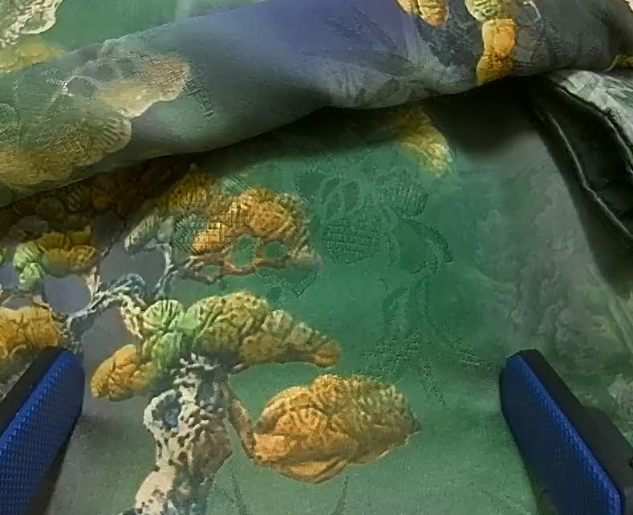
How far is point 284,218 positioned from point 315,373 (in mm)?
33

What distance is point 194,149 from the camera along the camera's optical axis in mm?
99

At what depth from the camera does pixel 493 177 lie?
112 millimetres

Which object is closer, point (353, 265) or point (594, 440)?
point (594, 440)

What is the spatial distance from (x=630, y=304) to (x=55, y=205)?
0.136 metres

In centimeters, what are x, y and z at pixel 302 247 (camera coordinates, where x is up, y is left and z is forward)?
(0.2, 0.3, 10.3)

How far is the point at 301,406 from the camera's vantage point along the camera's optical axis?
0.296 ft

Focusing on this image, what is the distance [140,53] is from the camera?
0.300ft

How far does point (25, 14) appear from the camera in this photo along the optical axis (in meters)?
0.097

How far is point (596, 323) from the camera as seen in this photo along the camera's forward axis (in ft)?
0.315

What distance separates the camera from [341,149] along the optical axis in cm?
11.1

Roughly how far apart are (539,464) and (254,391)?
56 mm

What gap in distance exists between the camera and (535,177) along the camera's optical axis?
4.43 inches

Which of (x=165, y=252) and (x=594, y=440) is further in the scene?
(x=165, y=252)

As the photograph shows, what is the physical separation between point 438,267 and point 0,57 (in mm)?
111

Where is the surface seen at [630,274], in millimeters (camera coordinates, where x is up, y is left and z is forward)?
(-5, -73, 99)

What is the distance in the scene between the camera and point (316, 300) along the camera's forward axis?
99 millimetres

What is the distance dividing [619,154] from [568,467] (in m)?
0.071

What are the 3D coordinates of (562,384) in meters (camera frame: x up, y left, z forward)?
(-0.025, -0.046, 0.084)

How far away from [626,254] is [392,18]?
0.252 ft

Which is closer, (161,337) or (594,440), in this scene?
(594,440)
